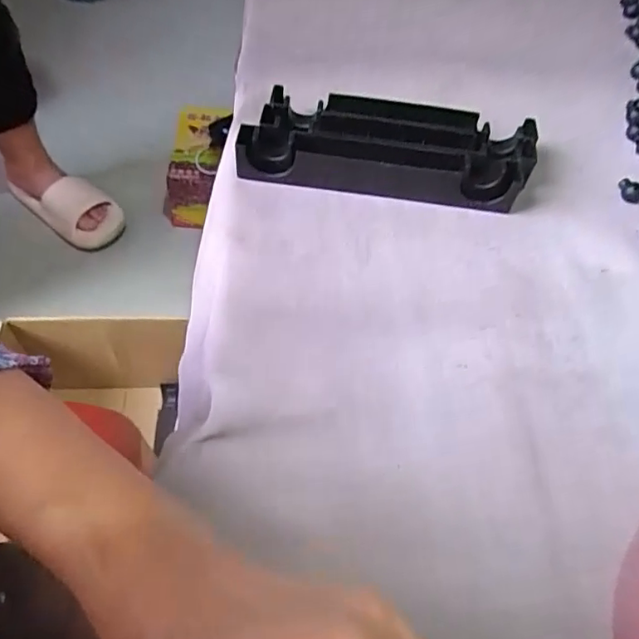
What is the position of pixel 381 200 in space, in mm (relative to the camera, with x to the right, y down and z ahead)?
(44, -85, 412)

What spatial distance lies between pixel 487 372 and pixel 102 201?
0.899 metres

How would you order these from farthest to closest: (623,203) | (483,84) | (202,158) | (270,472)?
(202,158), (483,84), (623,203), (270,472)

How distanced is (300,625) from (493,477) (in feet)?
0.567

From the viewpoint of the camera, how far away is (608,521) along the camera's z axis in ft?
0.961

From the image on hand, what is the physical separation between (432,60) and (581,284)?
288mm

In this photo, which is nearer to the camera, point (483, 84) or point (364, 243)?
point (364, 243)

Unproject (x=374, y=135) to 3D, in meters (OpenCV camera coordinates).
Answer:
(0.039, -0.131, 0.411)

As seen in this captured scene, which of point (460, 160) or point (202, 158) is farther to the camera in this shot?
point (202, 158)

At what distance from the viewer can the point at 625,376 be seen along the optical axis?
1.123 ft

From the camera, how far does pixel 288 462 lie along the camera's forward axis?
0.298m

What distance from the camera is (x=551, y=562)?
278 millimetres

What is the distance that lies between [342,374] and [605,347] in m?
0.164

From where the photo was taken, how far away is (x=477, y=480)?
0.299m

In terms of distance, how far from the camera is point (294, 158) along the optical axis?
40.0 cm

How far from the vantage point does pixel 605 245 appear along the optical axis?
40.4 cm

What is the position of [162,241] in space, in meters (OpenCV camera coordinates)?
(-0.287, -0.143, 1.054)

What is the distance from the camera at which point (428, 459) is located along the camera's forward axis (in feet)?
0.995

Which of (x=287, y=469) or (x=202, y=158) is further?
(x=202, y=158)

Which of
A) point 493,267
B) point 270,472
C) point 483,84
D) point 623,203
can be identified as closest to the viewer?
point 270,472

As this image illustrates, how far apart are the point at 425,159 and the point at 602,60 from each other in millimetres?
309

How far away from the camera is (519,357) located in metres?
0.343

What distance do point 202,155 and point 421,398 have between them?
0.832 metres
